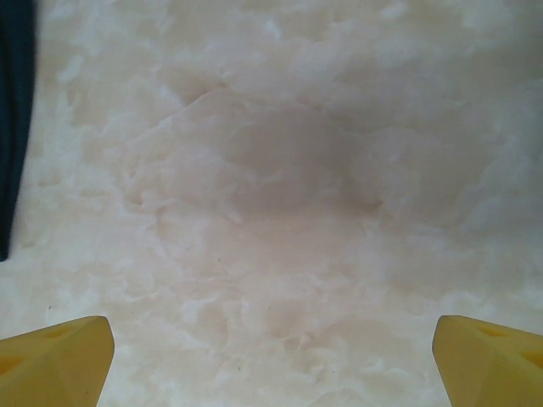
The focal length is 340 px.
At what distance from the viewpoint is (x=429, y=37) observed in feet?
0.677

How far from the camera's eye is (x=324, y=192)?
202 millimetres

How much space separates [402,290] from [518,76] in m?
0.142

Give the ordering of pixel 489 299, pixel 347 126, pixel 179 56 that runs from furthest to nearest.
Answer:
pixel 179 56
pixel 347 126
pixel 489 299

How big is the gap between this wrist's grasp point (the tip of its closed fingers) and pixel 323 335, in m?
0.105

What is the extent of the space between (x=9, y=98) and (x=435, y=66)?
312 millimetres

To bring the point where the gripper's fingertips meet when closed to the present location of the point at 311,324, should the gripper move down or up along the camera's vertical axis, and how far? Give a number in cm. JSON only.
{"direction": "down", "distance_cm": 3.1}

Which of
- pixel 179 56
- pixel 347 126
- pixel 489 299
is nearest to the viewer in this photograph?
pixel 489 299

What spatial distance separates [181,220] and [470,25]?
0.714ft

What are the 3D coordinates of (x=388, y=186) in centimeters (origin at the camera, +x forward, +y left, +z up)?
(19.5, -6.8, 1.2)

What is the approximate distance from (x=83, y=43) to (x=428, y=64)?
252mm

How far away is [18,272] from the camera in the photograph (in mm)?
232

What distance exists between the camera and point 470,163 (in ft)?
0.621

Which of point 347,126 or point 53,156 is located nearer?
point 347,126

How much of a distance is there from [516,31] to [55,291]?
1.099ft

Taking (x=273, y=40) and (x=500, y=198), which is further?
(x=273, y=40)

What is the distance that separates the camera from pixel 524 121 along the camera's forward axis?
187mm

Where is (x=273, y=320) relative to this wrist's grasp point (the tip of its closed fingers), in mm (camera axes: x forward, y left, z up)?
(101, -1, -31)

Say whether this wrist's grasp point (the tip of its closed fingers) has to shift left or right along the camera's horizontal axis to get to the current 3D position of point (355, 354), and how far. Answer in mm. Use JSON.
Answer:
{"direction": "right", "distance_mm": 45}

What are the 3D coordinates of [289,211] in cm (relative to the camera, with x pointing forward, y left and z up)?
(20.4, -1.1, -0.3)

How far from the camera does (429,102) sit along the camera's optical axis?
0.655 ft

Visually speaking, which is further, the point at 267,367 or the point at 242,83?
the point at 242,83

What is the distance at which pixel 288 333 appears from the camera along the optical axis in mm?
191

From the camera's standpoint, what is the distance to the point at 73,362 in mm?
77

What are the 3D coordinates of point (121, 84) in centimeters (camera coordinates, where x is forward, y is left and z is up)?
(24.4, 11.0, 9.0)

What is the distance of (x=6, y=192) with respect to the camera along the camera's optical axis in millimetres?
244

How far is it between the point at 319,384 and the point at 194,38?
0.241m
